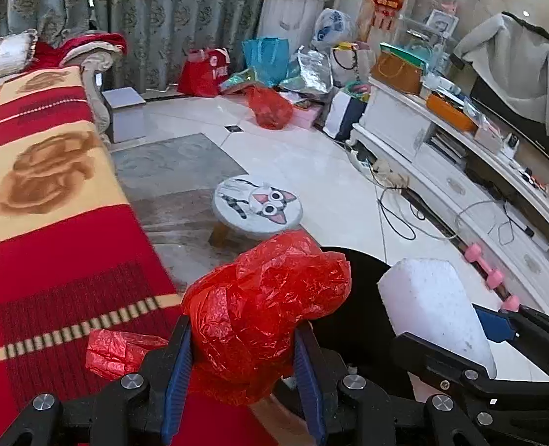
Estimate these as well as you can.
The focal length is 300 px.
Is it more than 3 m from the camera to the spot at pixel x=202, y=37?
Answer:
no
